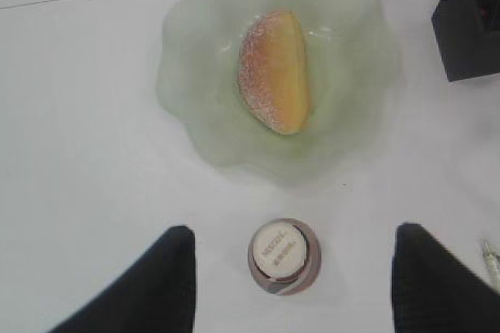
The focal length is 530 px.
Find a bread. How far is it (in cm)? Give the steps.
Location: (273, 64)
Edges: (267, 14), (277, 132)
Apparent span = sqrt((277 - 267)^2 + (132 - 14)^2) = 118 px
Physical span ≈ 10.9 cm
Distance from the camera = focal length * physical span / apparent span = 530 * 10.9 / 118 = 49.0 cm
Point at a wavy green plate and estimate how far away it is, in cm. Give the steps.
Location: (352, 45)
Edges: (163, 42), (391, 84)
Apparent span = sqrt((391 - 163)^2 + (84 - 42)^2) = 232 px
Physical span ≈ 20.9 cm
Distance from the camera = focal length * physical span / apparent span = 530 * 20.9 / 232 = 47.7 cm
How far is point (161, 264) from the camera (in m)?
0.098
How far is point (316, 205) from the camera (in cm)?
49.1
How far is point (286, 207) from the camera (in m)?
0.492
